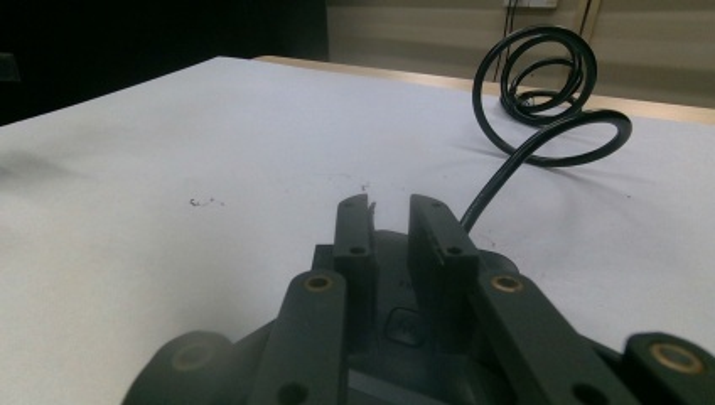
### Quick one: point (258, 193) or point (645, 36), which is farther out from the camera?
point (645, 36)

### the camera and point (540, 53) less than 0.7m apart?
No

### Give me the range from the camera to point (176, 24). Give it in m.
0.974

### Determine the distance from point (258, 193) to point (422, 365). Give it in m.
0.224

### the depth at point (456, 333) (m)?
0.080

### Distance from camera: which is greater, point (161, 215) or point (422, 365)?
point (161, 215)

### What's the spatial distance between point (645, 36) and point (176, 24) (m)?
1.391

